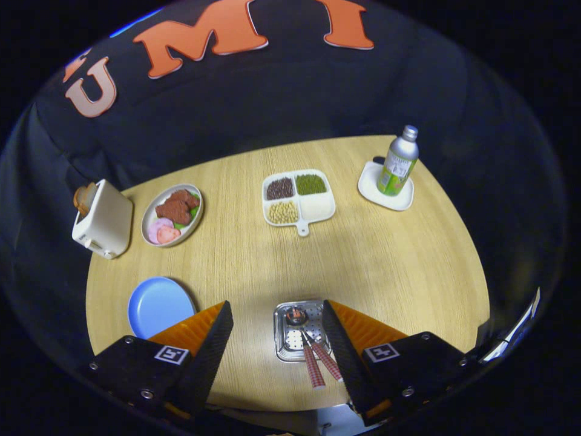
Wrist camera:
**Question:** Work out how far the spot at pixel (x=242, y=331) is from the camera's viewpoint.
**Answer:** Around 29.9 cm.

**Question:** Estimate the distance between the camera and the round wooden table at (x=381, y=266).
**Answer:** Approximately 34.4 cm.

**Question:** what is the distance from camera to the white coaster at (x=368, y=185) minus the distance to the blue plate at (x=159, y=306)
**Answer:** The white coaster at (x=368, y=185) sits 12.8 cm further back.

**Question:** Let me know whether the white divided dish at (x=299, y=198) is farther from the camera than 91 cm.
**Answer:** no

